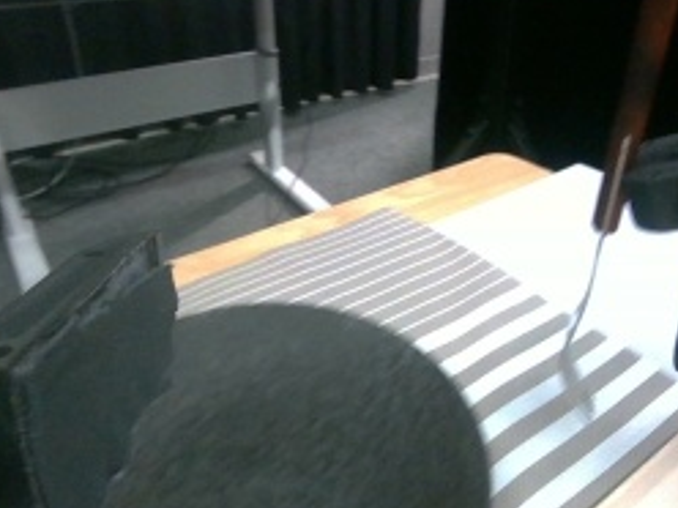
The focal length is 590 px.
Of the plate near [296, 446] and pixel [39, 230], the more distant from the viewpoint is pixel [39, 230].
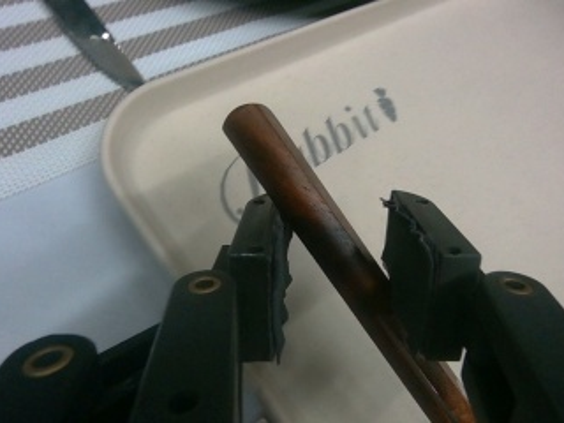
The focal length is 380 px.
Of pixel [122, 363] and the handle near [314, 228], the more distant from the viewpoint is the handle near [314, 228].
